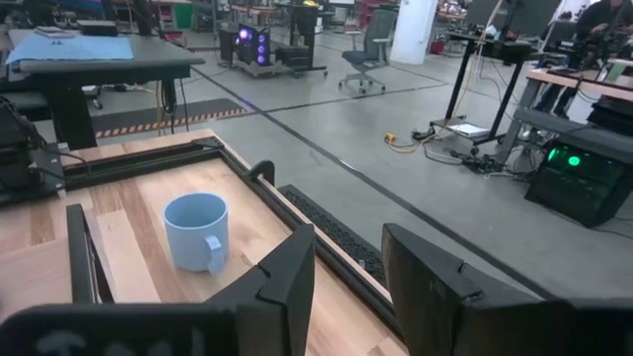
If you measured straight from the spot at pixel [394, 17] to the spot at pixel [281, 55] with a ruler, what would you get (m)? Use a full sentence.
Taking depth into account, the spot at pixel [394, 17] and the spot at pixel [281, 55] are 1.59 m apart.
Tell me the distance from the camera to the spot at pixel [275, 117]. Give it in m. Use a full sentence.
The camera sees the spot at pixel [275, 117] at a depth of 3.35 m.
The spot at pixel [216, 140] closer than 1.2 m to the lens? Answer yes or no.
yes
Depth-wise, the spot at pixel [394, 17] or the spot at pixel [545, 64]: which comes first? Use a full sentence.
Between the spot at pixel [545, 64] and the spot at pixel [394, 17], the nearer to the camera turns out to be the spot at pixel [545, 64].
